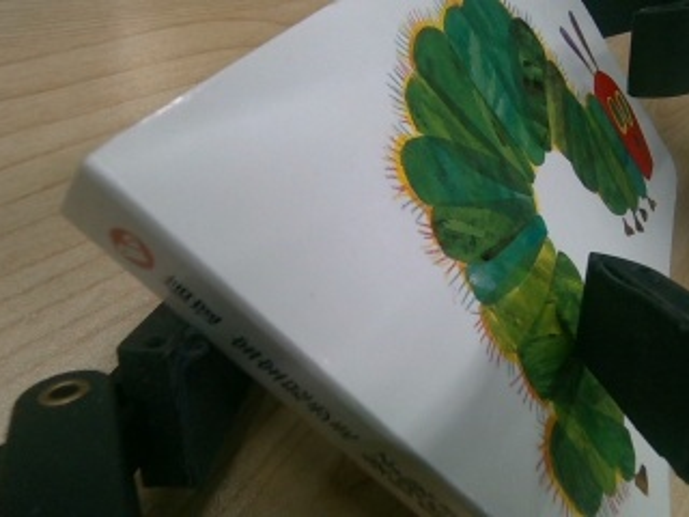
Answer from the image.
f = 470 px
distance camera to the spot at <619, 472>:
8.8 centimetres.
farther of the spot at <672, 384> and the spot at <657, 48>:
The spot at <657, 48>.
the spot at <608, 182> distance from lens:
13.8 centimetres.
